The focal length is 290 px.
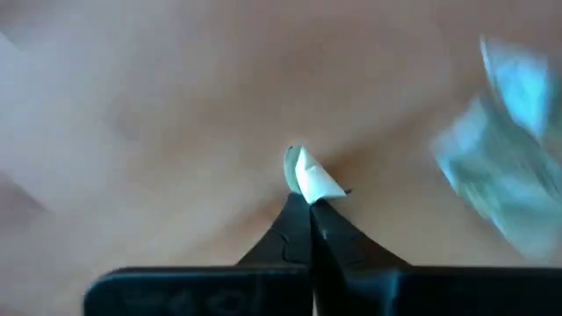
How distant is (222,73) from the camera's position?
0.082m

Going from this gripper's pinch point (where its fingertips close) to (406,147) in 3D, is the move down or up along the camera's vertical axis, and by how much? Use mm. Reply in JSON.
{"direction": "up", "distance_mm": 23}

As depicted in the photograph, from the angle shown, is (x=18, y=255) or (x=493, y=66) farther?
(x=18, y=255)

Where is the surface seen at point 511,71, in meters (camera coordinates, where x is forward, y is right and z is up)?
(0.079, 0.064, 0.025)

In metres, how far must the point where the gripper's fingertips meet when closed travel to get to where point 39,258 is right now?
0.107

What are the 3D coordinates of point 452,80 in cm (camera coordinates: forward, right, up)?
(8.1, 4.9, 2.3)

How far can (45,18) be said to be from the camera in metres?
0.077

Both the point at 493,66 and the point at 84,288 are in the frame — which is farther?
the point at 84,288

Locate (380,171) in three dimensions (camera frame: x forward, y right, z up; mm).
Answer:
(93, 32, -4)

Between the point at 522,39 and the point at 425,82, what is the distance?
0.027 meters

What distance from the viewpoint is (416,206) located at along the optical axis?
0.093m

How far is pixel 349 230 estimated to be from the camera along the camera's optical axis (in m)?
0.076

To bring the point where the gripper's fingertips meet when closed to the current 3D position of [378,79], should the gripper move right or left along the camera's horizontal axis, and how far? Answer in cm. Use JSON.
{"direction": "right", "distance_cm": 1.7}

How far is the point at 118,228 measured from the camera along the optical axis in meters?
0.104

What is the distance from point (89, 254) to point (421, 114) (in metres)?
0.129

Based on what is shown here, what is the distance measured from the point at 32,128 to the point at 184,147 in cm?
4.9

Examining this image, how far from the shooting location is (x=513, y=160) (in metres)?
0.086

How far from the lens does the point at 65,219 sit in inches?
4.04

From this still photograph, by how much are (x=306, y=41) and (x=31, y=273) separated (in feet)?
0.450

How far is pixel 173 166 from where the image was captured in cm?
9.4

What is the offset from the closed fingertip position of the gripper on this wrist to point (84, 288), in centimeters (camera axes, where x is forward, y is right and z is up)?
(0.6, -9.2, -3.3)

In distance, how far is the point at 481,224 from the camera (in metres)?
0.096

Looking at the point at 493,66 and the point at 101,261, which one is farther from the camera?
the point at 101,261
